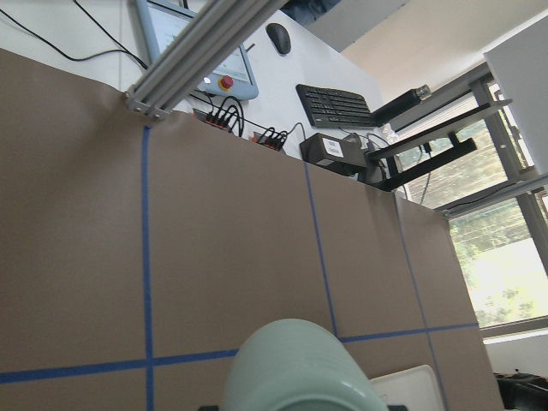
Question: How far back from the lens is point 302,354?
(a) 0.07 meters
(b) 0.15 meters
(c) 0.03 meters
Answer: (b) 0.15 meters

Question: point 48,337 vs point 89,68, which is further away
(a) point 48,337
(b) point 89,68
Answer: (b) point 89,68

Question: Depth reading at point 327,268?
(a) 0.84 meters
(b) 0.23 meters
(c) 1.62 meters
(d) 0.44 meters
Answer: (a) 0.84 meters

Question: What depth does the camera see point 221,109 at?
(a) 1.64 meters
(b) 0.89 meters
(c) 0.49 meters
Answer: (b) 0.89 meters

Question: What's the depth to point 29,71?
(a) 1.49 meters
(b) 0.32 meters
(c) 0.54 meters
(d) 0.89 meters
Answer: (c) 0.54 meters

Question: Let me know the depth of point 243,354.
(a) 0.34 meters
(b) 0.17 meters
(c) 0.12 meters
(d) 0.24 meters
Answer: (b) 0.17 meters

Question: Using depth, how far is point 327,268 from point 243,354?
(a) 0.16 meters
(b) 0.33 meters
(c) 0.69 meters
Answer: (c) 0.69 meters

